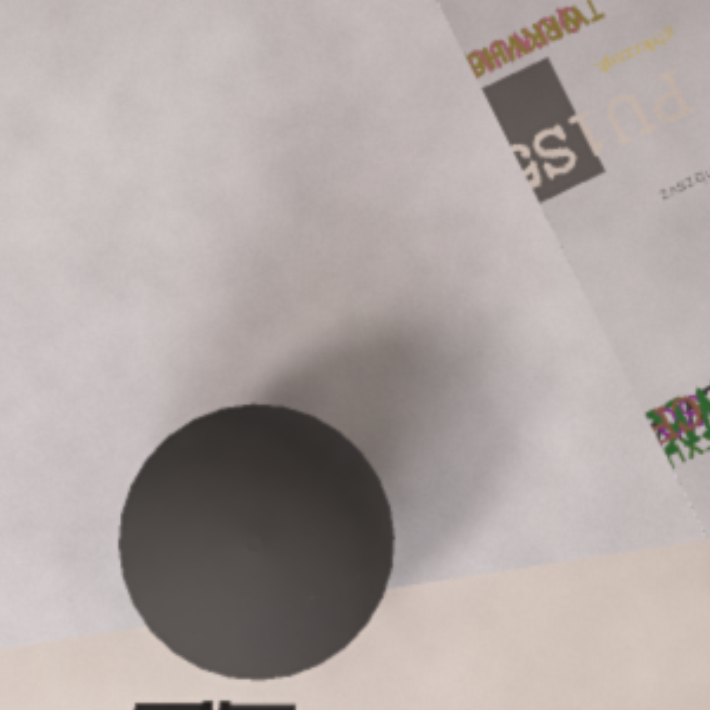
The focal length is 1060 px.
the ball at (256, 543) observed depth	222mm
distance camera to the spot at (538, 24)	316mm
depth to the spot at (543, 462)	297mm
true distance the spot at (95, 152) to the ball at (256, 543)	135mm
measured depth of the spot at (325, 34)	312mm
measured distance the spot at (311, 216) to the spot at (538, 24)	85mm
